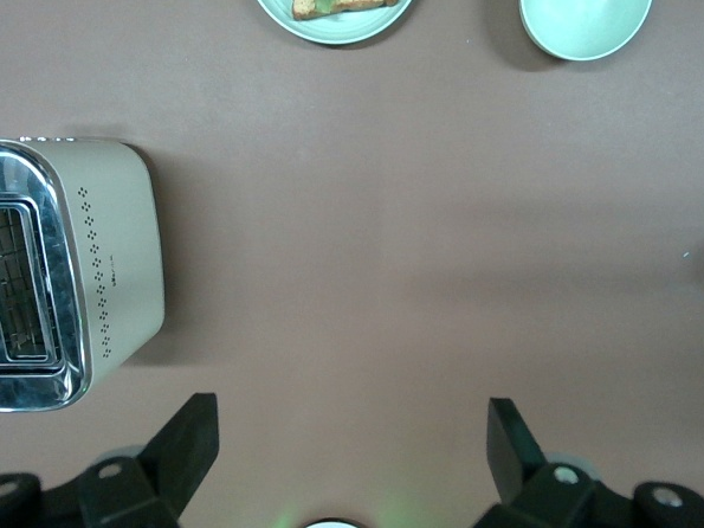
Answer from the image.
Looking at the gripper, is the toaster off to its left or its right? Use a full sentence.
For alignment with the toaster, the direction of travel is left.
how much up/down does the arm need to go, in the gripper frame, to face the toaster straight on
Use a full sentence.
In end-effector coordinates, the vertical delta from the gripper's pointing axis to the toaster is 50 millimetres up.
